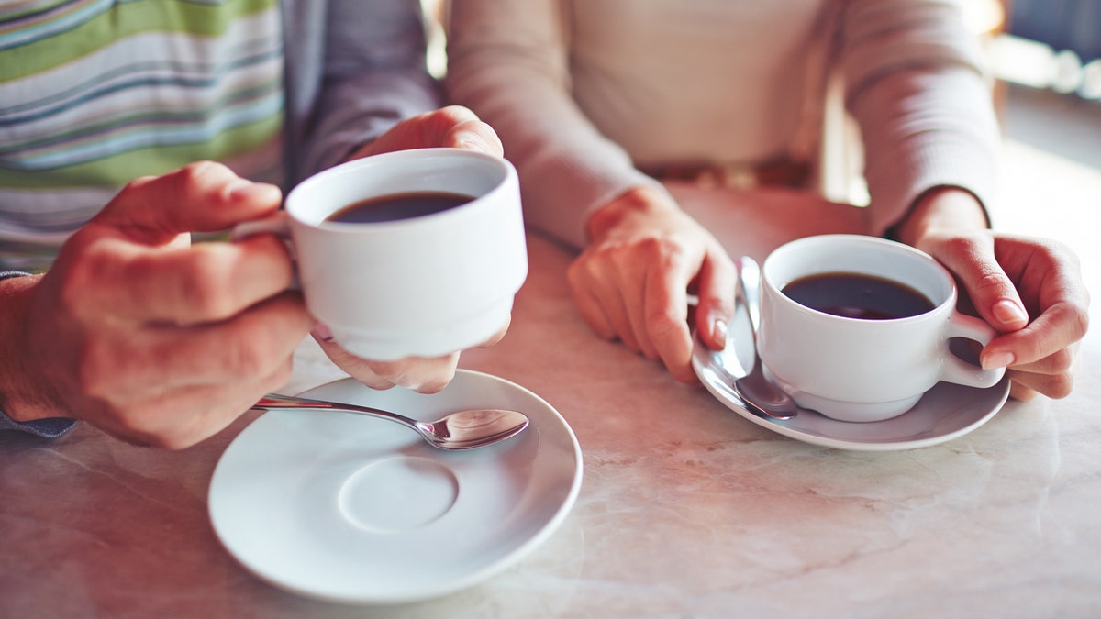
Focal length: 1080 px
Please estimate how far the surface at (807, 349) lies from the white saucer located at (391, 492).
[a] 18.7cm [b] 38.7cm

a

Please estimate how far the surface at (67, 171) lies from the white coffee cup located at (408, 255).
[a] 17.9cm [b] 35.8cm [c] 71.5cm

b

Please estimate how far the surface at (826, 350) lies from the surface at (94, 16).
[a] 25.2cm [b] 43.8cm

b

How far from the camera would you say the white saucer located at (391, 492) is?
[a] 26.4cm [b] 44.4cm

b

What distance is the surface at (94, 16) from the camera at?
[a] 29.6cm [b] 60.1cm [c] 122.1cm

b

For this image, determine the depth of the white coffee cup located at (408, 255).
[a] 66.9cm [b] 36.9cm [c] 121.4cm

b

camera distance: the surface at (67, 171) less than the surface at (807, 349)?
[a] Yes [b] No

b

What's the depth to the surface at (826, 350)?
[a] 45.9cm [b] 31.6cm

a

